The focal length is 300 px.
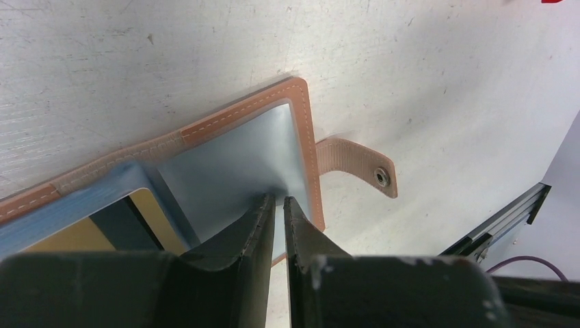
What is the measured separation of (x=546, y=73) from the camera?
12.01 inches

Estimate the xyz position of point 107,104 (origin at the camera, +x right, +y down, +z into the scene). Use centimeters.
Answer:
(-5.9, -2.1, 9.6)

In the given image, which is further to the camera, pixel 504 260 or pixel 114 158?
pixel 504 260

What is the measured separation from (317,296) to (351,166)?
14.2cm

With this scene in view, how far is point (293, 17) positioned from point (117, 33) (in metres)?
0.066

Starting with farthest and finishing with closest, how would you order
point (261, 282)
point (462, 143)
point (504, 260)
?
point (504, 260)
point (462, 143)
point (261, 282)

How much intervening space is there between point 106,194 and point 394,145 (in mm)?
172

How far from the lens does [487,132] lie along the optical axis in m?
0.286

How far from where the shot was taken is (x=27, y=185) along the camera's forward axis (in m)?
0.093

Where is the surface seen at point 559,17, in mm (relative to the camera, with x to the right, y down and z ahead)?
(242, -134, 262)

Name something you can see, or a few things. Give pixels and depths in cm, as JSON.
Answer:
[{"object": "card holder", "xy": [232, 160], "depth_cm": 13.0}, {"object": "yellow-and-dark card", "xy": [78, 239], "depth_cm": 9.8}]

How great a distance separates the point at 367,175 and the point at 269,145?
0.199ft

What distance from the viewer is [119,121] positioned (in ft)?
0.330

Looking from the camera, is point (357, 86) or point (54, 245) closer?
point (54, 245)

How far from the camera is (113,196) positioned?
9.7cm

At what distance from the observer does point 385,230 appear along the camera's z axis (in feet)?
0.832

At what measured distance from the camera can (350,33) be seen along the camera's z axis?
140 millimetres

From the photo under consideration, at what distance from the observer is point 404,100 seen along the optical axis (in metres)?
0.187
